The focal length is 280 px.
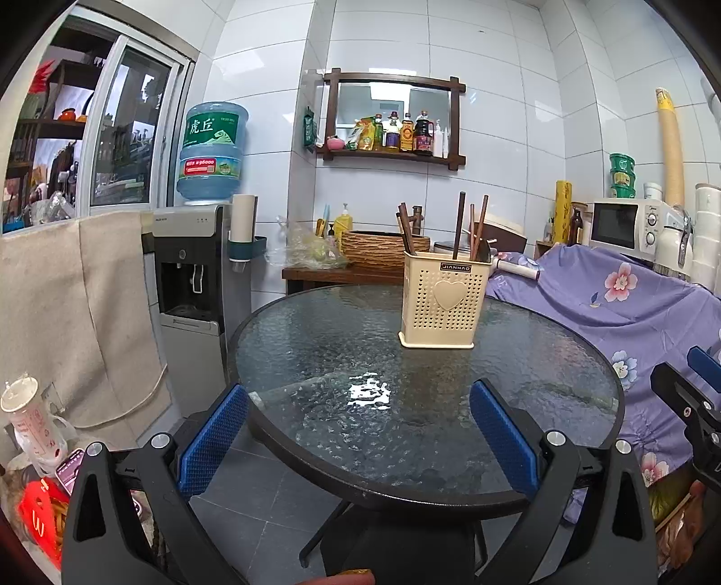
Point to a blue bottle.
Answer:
(212, 153)

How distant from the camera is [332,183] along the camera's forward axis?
1381 millimetres

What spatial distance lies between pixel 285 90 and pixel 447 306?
1.109 meters

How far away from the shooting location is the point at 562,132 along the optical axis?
112.9cm

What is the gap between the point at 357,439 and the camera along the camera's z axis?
0.255m

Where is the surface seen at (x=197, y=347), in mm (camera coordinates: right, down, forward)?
(-631, 175, 928)

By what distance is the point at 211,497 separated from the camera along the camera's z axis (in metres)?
0.704

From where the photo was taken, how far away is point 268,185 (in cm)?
101.9

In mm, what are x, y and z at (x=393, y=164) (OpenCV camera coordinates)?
(174, -729, 1329)

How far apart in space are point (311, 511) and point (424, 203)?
1.483 metres

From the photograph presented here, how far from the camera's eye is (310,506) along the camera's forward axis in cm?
75.4

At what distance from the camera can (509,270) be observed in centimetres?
97.4

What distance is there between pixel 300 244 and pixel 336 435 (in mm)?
923

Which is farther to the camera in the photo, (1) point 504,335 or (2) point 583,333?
(2) point 583,333

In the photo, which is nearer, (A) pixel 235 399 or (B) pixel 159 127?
(A) pixel 235 399

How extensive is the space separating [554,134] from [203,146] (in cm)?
186.5

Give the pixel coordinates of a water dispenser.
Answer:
[189,266]

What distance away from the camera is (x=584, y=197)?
1063 mm

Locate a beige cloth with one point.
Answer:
(77, 315)

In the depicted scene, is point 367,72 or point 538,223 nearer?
point 367,72
